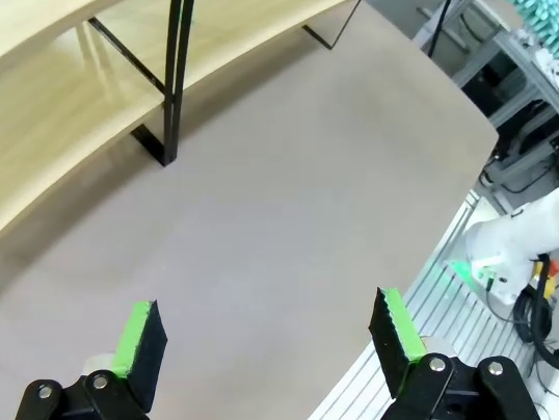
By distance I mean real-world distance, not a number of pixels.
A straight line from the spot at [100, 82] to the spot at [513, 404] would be 43.8 cm long.
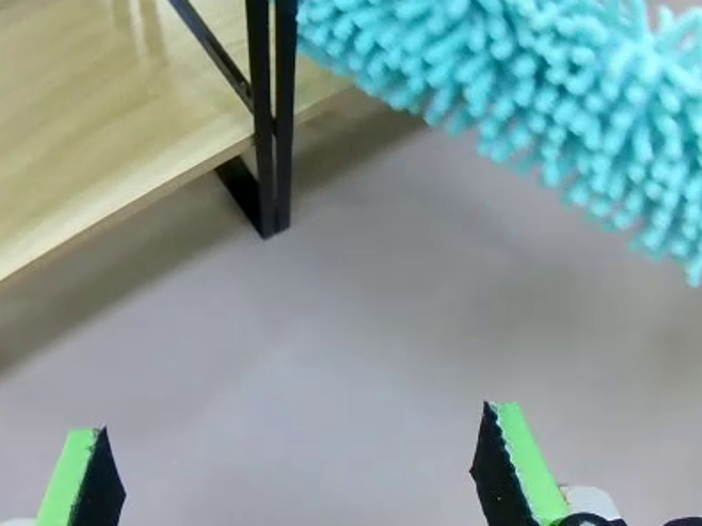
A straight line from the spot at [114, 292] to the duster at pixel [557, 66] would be 36.9 cm long.
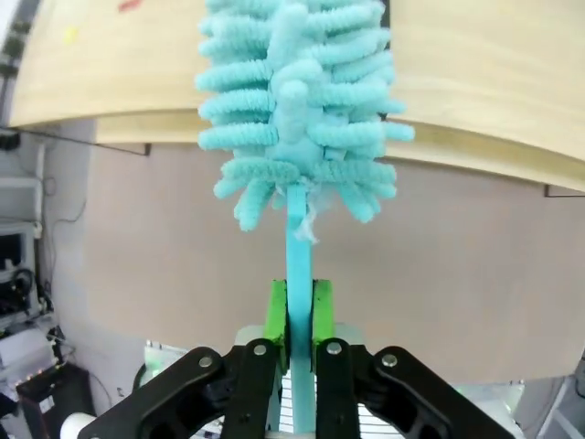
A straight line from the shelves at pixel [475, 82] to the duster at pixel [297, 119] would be 20.7 cm long.
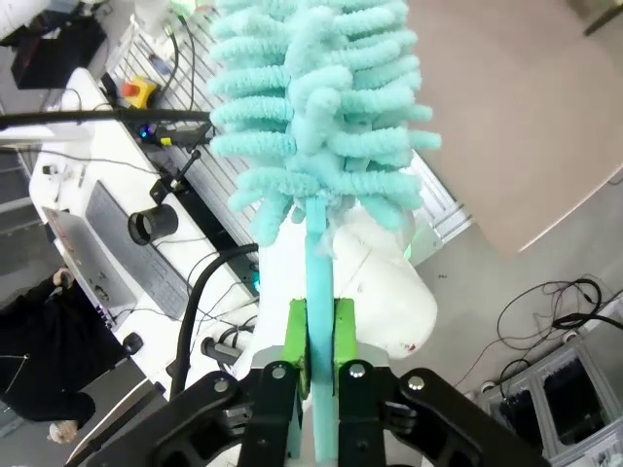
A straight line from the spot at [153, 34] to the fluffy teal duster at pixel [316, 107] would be 95.5 cm long.
